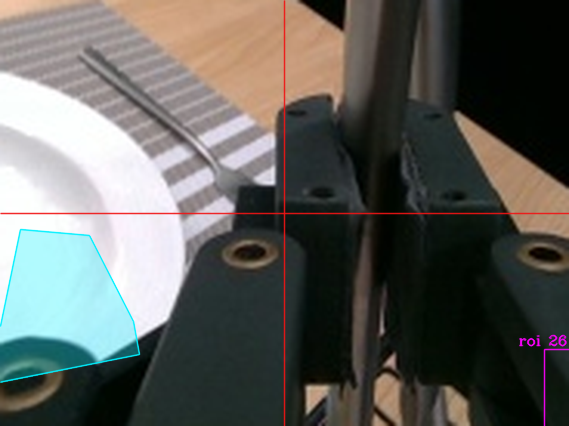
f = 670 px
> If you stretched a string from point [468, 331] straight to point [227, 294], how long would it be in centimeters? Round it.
3 cm
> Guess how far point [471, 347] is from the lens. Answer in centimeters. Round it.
8 cm
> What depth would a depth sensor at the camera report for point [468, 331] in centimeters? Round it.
8 cm
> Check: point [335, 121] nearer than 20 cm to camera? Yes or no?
yes
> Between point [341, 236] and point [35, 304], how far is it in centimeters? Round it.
24 cm
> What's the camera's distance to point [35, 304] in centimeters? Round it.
29 cm
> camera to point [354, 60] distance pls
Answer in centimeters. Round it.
9 cm
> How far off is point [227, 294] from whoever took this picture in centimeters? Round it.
7 cm
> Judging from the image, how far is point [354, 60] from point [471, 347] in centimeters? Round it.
4 cm
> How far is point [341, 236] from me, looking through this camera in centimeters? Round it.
8 cm
